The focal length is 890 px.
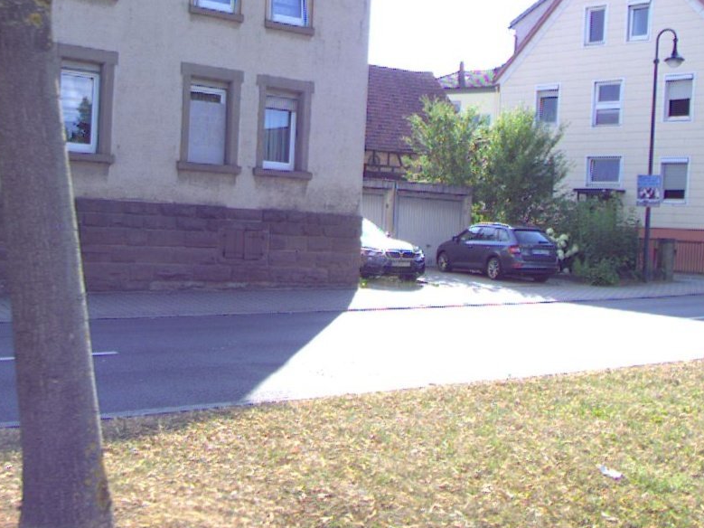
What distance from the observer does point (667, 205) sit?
1304 inches

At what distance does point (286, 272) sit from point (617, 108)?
2020cm

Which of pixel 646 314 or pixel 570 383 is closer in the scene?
pixel 570 383

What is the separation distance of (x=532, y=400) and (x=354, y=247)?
40.9 ft

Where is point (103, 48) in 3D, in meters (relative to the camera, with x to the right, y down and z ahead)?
(-4.43, -3.69, 15.31)

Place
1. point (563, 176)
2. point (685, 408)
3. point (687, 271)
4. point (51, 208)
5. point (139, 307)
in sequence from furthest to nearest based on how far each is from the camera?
1. point (563, 176)
2. point (687, 271)
3. point (139, 307)
4. point (685, 408)
5. point (51, 208)

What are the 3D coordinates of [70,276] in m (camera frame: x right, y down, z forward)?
(-1.06, 0.04, 3.24)

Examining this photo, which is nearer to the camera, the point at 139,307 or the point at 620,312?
the point at 139,307

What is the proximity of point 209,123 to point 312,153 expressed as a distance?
96.7 inches

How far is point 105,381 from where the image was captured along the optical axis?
7.56 meters

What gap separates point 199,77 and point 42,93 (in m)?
14.2

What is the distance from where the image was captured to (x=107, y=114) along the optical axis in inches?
610

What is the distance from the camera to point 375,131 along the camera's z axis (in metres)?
43.7

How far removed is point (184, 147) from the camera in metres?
16.8

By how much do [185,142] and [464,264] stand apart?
40.8 ft

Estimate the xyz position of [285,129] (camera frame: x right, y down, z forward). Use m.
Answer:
(-1.40, -2.66, 18.24)

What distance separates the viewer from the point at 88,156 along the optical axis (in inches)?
604

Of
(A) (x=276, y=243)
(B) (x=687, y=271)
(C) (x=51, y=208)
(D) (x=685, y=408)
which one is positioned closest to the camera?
(C) (x=51, y=208)

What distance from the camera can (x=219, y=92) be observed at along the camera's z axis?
17.1 m

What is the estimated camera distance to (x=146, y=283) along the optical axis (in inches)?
635

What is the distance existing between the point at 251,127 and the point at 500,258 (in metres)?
9.26

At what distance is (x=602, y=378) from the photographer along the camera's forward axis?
8.23 m

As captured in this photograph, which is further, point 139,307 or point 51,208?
point 139,307
